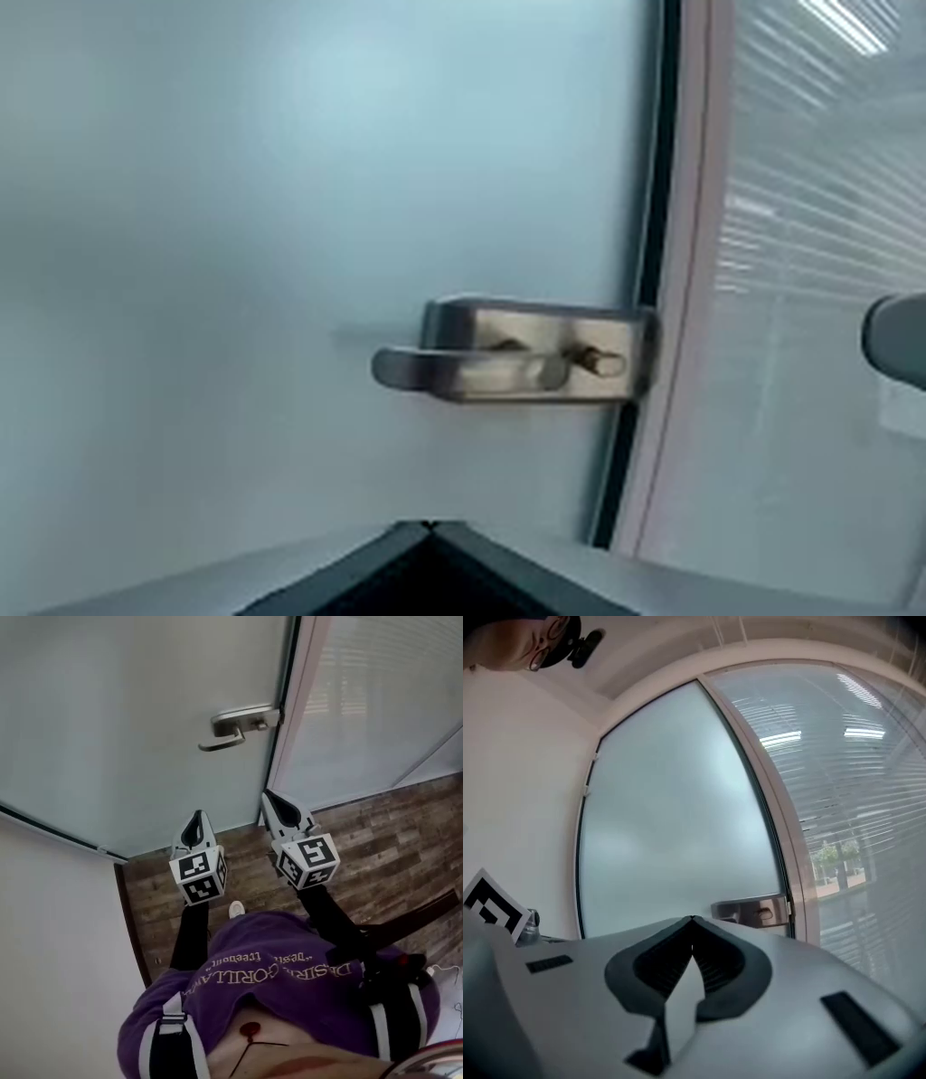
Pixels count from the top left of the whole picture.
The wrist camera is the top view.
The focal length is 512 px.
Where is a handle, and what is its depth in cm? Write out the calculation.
Position in the image: (505, 359)
Endpoints: (514, 304), (514, 403)
Span in the image = 403 - 304 = 99 px
Real span ≈ 6.6 cm
Depth = focal length × real span / span in the image = 512 × 6.6 / 99 = 34.1 cm
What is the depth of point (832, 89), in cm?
47.3
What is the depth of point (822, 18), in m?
0.457
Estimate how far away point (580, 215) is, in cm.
37.1
